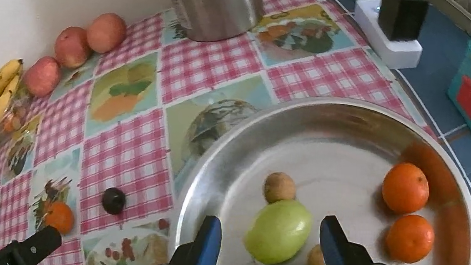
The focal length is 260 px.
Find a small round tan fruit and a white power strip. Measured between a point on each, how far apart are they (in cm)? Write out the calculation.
Small round tan fruit: pixel (280, 187), depth: about 19.1 cm
White power strip: pixel (398, 55), depth: about 24.7 cm
Gap in the image plane: about 19.5 cm
Depth gap = 24.7 - 19.1 = 5.6 cm
Total distance = sqrt(gap in the image plane^2 + depth gap^2) = sqrt(19.5^2 + 5.6^2) = 20.3 cm
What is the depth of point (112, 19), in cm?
32.2
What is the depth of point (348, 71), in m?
0.264
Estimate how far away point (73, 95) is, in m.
0.313
